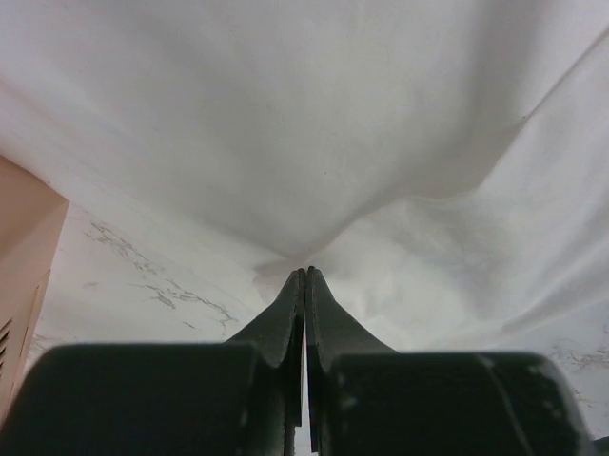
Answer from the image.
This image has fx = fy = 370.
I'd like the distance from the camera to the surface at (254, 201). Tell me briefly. Looks like 5.7 in.
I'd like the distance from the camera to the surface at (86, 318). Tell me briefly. Looks like 8.5 in.
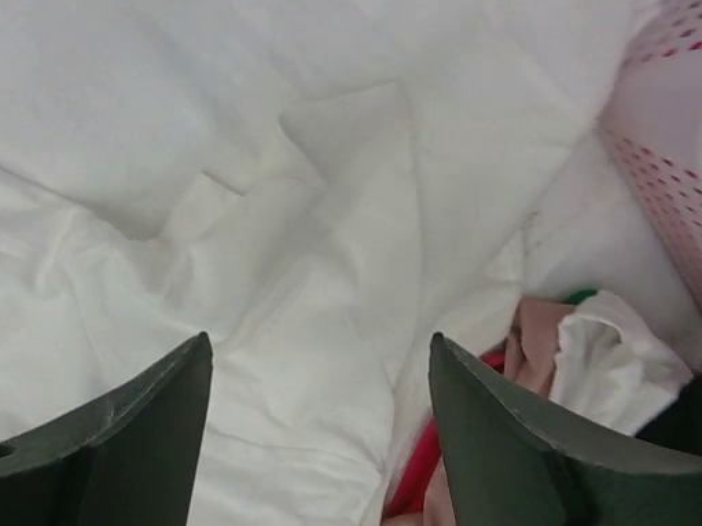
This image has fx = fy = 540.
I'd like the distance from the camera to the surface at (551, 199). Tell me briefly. Looks like 11.8 in.
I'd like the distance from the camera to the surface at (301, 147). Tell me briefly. Looks like 9.2 in.
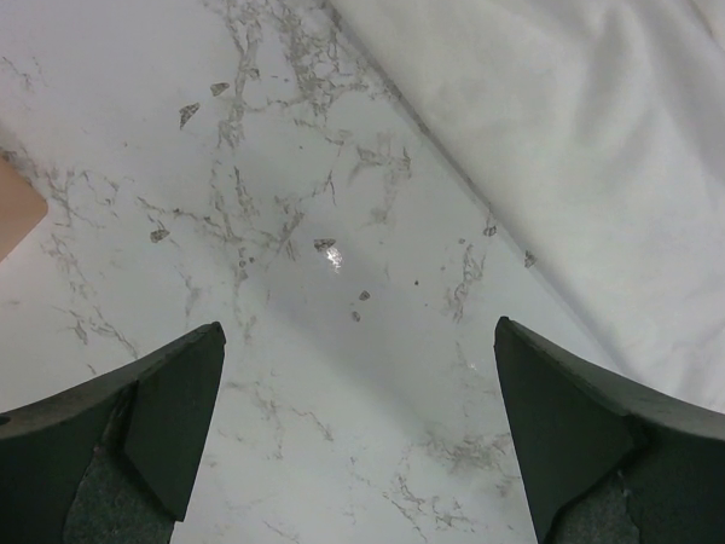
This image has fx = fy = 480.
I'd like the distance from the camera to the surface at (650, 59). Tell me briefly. Looks like 8.3 in.
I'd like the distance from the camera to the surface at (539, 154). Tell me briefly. Looks like 8.8 in.
